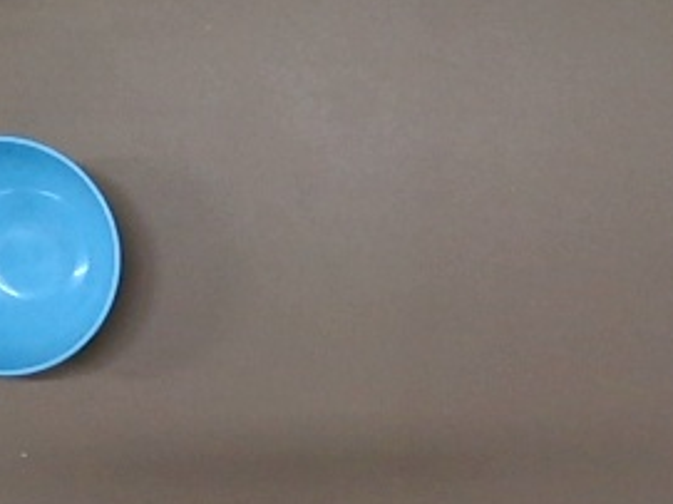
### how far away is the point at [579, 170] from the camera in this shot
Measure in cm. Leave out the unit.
59.4

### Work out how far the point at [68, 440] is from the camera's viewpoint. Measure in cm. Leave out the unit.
59.3

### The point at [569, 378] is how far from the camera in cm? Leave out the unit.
59.3

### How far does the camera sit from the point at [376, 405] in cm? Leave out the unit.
59.3

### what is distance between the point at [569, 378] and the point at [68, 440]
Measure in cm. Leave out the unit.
31.5

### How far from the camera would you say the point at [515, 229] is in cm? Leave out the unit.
59.4

